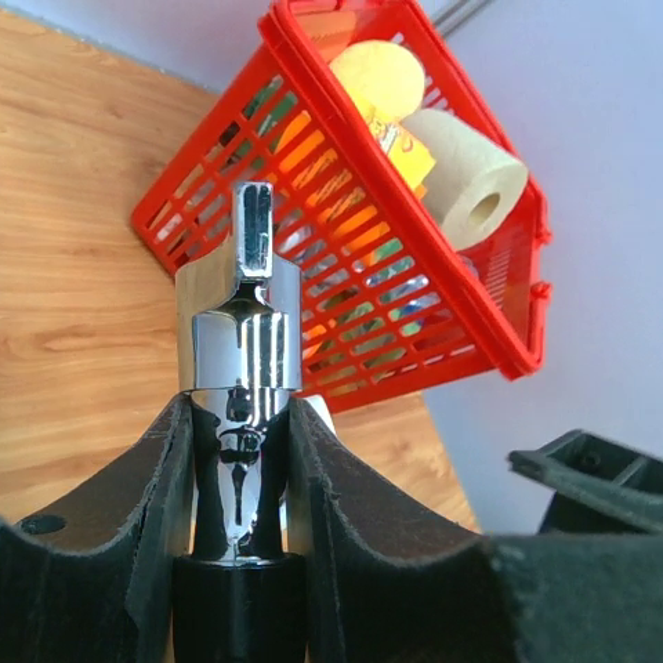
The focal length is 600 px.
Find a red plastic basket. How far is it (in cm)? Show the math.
Position in the image: (424, 316)
Opposite edges: (232, 84), (542, 354)
Apparent span = √((542 - 232)² + (354 - 84)²) = 411 px
Physical span ≈ 30.3 cm
Depth = focal length · physical span / apparent span = 600 · 30.3 / 411 = 44.2 cm
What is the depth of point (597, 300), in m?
0.738
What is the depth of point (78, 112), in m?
0.572
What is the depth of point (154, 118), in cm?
65.9
